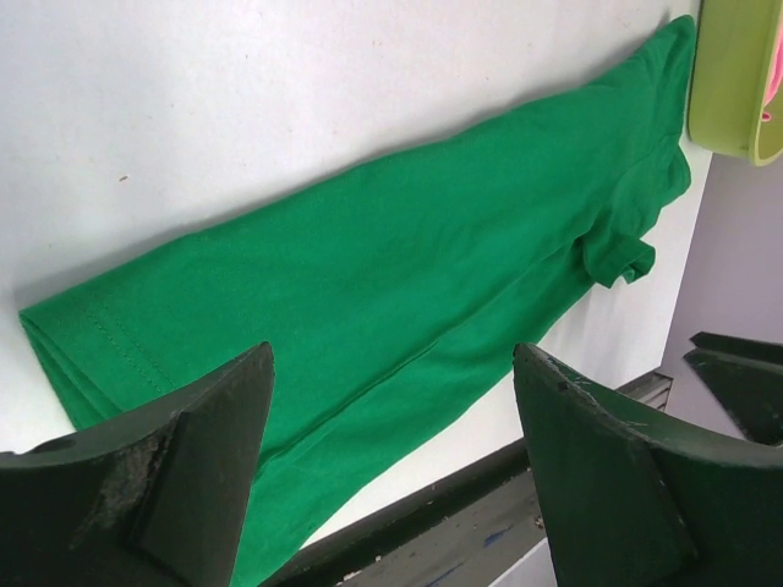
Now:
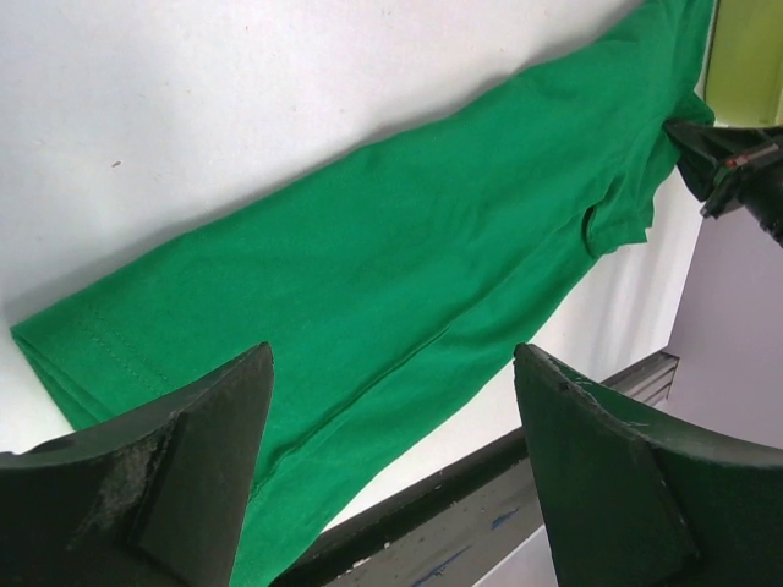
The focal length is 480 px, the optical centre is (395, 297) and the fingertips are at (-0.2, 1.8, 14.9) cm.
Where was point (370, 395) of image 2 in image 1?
[357, 405]
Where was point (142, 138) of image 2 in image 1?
[148, 155]
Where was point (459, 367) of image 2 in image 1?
[447, 385]
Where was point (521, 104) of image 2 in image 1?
[511, 136]
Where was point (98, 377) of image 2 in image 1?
[98, 363]
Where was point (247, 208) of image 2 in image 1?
[246, 215]
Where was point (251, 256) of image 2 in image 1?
[247, 262]
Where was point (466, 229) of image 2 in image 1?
[456, 248]
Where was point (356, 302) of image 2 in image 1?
[346, 314]
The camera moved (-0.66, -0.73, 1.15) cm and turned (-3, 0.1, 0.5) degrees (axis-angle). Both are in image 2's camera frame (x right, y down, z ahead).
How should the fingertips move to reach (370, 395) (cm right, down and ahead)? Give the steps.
In image 1: (357, 405)
Lens distortion: small
Corrected for the turn = (357, 405) rotated by (3, -0.1, -0.5) degrees = (357, 379)
Disparity in y = 379 - 395 = -16 px
Pixels from centre = 379 - 297 = 82 px
Depth = (focal length * move down - pixels from centre * move ahead) / disparity = (480 * (-0.73) - 82 * 1.15) / (-16) = (-350.4 - 94.3) / (-16) = -444.7 / (-16) = 27.8 cm
Right of the camera = (x - centre x) * depth / focal length = (370 - 395) * 27.8 / 480 = -1.4 cm
Down from the camera = (y - centre y) * depth / focal length = (395 - 297) * 27.8 / 480 = 5.7 cm
From the fingertips = (right, down, depth) - fingertips = (-1.4, 5.7, 27.8) - (-0.2, 1.8, 14.9) = (-1.2, 3.9, 12.9) cm
Is that point where the fingertips would close? no
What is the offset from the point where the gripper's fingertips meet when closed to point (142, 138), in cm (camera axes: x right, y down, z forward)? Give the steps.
In image 1: (148, 155)
Lens distortion: small
Corrected for the turn = (148, 155) rotated by (3, -0.1, -0.5) degrees = (141, 129)
Disparity in y = 129 - 138 = -9 px, too small to triangulate
Depth ≈ 16.8 cm
Right of the camera = (x - centre x) * depth / focal length = (142 - 395) * 16.8 / 480 = -8.9 cm
Down from the camera = (y - centre y) * depth / focal length = (138 - 297) * 16.8 / 480 = -5.6 cm
From the fingertips = (right, down, depth) - fingertips = (-8.9, -5.6, 16.8) - (-0.2, 1.8, 14.9) = (-8.7, -7.4, 1.9) cm
Is that point where the fingertips would close? no
